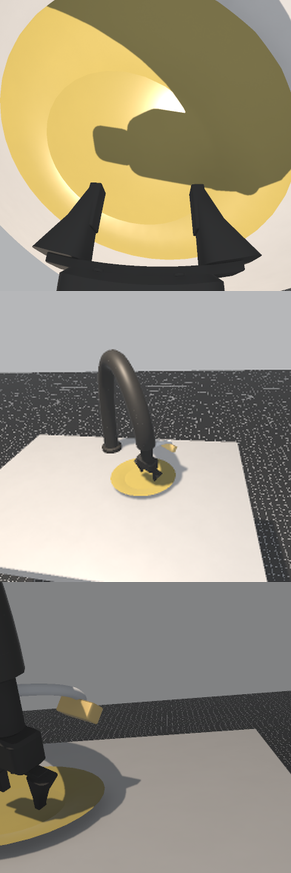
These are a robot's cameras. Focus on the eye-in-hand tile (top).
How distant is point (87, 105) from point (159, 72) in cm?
5.4

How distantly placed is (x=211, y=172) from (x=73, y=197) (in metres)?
0.137

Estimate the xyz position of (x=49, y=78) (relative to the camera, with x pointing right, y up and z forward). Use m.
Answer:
(-0.068, 0.046, 0.111)

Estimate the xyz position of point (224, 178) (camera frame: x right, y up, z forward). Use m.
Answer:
(0.053, -0.023, 0.115)

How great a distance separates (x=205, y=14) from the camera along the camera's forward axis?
0.210ft

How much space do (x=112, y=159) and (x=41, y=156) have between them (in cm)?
7.7

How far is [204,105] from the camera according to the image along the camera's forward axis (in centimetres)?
9.5

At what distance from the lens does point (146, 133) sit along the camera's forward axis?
0.117 m

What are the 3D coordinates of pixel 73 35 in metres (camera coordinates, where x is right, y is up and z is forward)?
(-0.043, 0.063, 0.089)

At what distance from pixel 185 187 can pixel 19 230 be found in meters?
0.465

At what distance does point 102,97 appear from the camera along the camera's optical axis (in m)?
0.112

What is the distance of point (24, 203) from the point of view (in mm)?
248

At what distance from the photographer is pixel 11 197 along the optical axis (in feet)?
0.854

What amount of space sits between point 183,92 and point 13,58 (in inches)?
4.87

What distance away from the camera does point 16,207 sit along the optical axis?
0.906 feet

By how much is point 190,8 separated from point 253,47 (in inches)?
1.31

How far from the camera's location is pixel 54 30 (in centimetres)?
8.7

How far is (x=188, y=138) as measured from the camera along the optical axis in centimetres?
11.1
